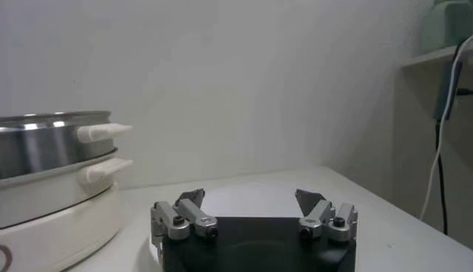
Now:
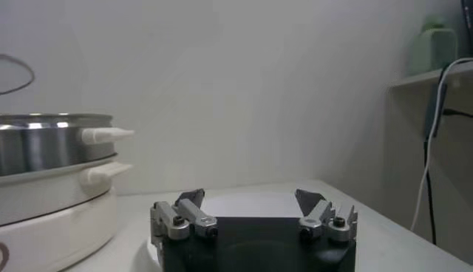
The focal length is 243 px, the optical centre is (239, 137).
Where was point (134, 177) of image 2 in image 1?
[139, 169]
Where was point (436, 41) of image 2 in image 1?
[450, 14]
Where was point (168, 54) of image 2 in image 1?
[166, 43]
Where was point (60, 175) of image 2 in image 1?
[58, 175]
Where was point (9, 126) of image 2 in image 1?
[4, 129]
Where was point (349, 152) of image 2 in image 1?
[357, 137]
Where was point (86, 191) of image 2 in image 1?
[86, 189]
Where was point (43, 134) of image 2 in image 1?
[38, 134]
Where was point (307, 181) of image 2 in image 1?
[312, 168]
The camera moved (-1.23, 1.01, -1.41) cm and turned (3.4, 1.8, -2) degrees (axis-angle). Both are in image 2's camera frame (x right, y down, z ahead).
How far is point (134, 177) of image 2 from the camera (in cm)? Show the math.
In image 1: (139, 169)
Lens distortion: small
With the camera's turn undone = (139, 169) rotated by (-3.4, -1.8, 2) degrees = (128, 181)
Shift in x = 128 - 134 = -6 px, too small to triangulate
Depth by eye ≈ 71.1 cm
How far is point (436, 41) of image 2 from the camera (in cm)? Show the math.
In image 1: (450, 14)
Lens distortion: small
With the camera's turn undone = (450, 14) rotated by (-3.4, -1.8, 2) degrees = (435, 41)
Shift in x = 435 - 436 = -1 px, too small to triangulate
Depth by eye ≈ 72.1 cm
